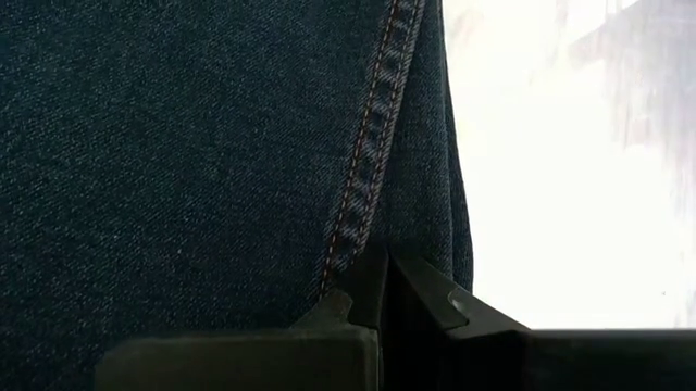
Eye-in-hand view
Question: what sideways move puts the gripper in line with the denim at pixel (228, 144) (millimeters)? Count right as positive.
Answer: -45

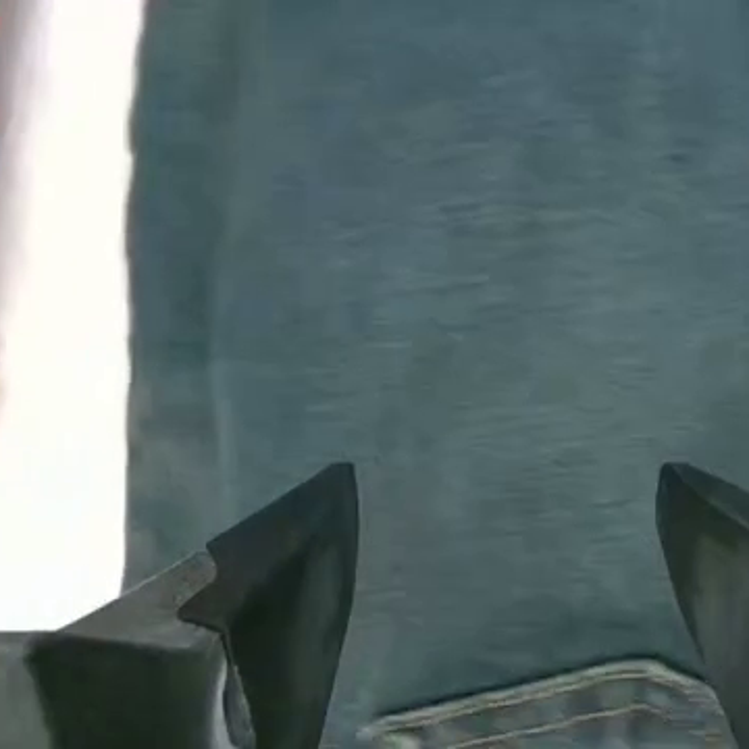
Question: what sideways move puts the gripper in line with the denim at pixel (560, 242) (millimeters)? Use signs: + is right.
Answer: +22

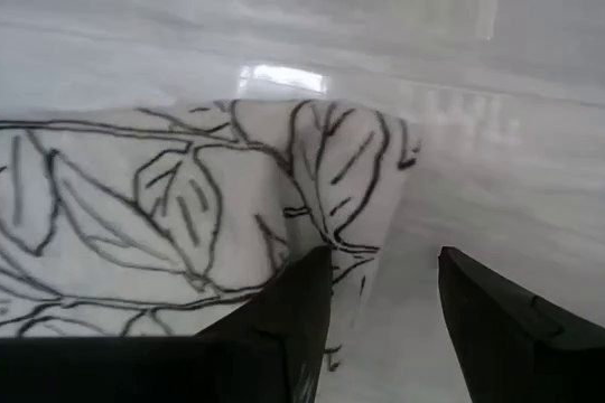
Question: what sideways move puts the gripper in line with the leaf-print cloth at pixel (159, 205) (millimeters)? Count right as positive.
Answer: -65

